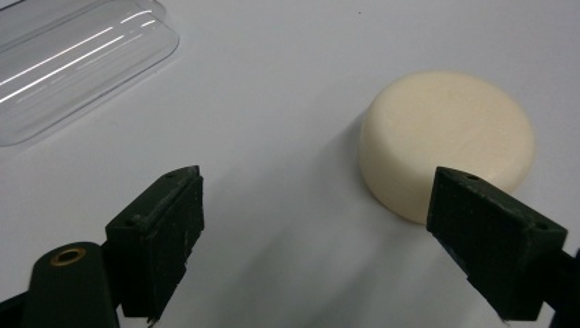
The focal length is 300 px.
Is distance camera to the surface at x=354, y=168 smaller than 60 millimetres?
No

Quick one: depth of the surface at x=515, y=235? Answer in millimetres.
64 millimetres

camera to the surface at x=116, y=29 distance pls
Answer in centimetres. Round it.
21 centimetres

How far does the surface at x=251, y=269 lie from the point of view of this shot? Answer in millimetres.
131 millimetres

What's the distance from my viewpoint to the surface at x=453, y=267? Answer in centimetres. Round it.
13 centimetres

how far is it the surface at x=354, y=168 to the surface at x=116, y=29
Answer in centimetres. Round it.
20 centimetres

